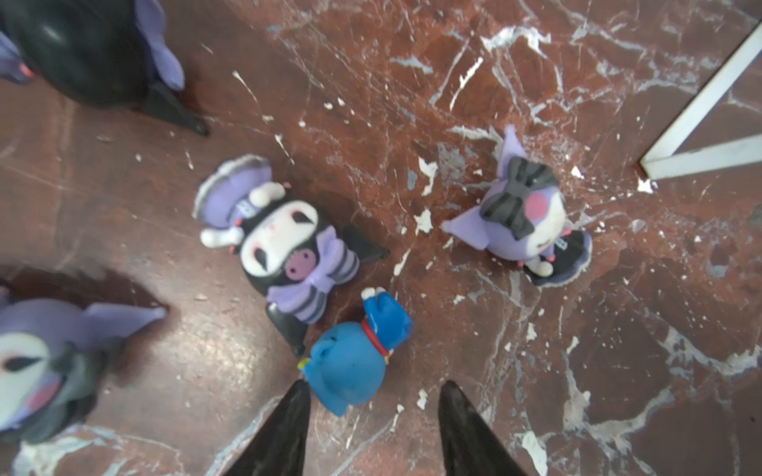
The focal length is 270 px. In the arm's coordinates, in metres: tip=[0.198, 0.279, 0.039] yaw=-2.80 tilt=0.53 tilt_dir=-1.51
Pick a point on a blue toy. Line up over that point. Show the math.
Blue toy: at (354, 367)
Spot straight below the gripper: (365, 383)
Offset right in the picture ≈ -0.004 m
Offset up in the picture ≈ 0.006 m
Picture right, in the arm's axes = (cos(yaw), sin(yaw)) = (cos(-2.80), sin(-2.80)) = (-0.942, -0.335)
Picture up, in the arm's axes = (-sin(yaw), cos(yaw)) = (0.335, -0.942)
Move = offset right × picture right + offset up × picture up = -0.004 × (-0.942, -0.335) + 0.006 × (0.335, -0.942) = (0.006, -0.004) m
New position = tip + move = (0.198, 0.279) + (0.006, -0.004) = (0.204, 0.275) m
Distance to move = √(0.006² + (-0.004)²) = 0.007 m
Lined up before the move (within 0.02 m)? 0.007 < 0.02, so yes
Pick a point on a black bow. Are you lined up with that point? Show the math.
Black bow: at (524, 222)
Spot straight below the gripper: (365, 383)
Offset right in the picture ≈ 0.062 m
Offset up in the picture ≈ 0.056 m
Picture right, in the arm's axes = (cos(yaw), sin(yaw)) = (cos(-2.80), sin(-2.80)) = (-0.942, -0.335)
Picture up, in the arm's axes = (-sin(yaw), cos(yaw)) = (0.335, -0.942)
Move = offset right × picture right + offset up × picture up = 0.062 × (-0.942, -0.335) + 0.056 × (0.335, -0.942) = (-0.040, -0.074) m
New position = tip + move = (0.198, 0.279) + (-0.040, -0.074) = (0.158, 0.205) m
Distance to move = √((-0.040)² + (-0.074)²) = 0.084 m
Lined up (within 0.02 m)? 0.084 ≥ 0.02, so no
